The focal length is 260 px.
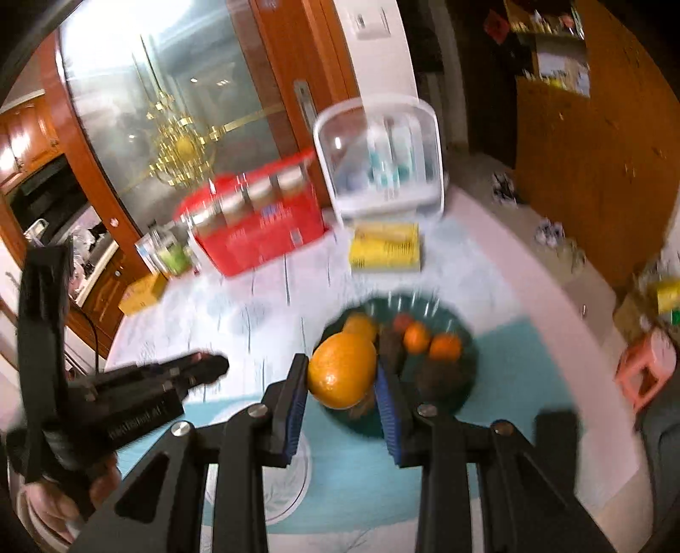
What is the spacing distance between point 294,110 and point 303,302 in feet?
1.57

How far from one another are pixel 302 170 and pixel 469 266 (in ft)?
1.28

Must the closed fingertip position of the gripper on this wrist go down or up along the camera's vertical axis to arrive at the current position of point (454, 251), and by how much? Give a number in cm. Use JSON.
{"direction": "up", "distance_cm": 12.1}

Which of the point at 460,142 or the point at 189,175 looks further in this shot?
the point at 460,142

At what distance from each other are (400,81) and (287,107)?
11.75 inches

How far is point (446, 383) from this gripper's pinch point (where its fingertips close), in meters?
0.21

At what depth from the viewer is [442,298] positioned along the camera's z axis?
42.5cm

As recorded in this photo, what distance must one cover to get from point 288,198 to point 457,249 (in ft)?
1.20

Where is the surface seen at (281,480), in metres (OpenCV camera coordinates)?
(-0.082, 0.257, 0.281)

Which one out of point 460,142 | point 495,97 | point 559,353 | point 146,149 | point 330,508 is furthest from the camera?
point 460,142

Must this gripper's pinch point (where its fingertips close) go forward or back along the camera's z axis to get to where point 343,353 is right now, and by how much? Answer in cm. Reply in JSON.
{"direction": "back", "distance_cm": 2.2}

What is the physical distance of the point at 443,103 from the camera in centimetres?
224.0

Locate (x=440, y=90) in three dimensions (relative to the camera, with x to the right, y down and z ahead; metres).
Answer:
(1.128, -2.280, 2.116)

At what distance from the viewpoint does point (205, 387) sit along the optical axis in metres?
0.41

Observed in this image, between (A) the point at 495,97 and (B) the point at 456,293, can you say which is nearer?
(B) the point at 456,293

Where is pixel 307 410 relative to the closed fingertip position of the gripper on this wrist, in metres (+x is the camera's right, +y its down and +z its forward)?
(-0.049, 0.135, 0.221)

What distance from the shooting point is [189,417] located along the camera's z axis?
37.1cm

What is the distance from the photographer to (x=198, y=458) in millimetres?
62

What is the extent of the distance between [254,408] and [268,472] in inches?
12.18

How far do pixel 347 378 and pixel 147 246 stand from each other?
853mm

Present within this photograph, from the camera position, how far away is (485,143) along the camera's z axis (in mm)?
2325

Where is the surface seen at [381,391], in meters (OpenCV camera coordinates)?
(0.016, 0.040, 0.098)

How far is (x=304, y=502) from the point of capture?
0.26 metres

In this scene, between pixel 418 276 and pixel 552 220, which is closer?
pixel 418 276

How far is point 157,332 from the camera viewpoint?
21.55 inches

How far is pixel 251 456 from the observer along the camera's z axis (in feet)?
0.19

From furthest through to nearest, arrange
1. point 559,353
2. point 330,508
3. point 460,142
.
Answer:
point 460,142
point 559,353
point 330,508
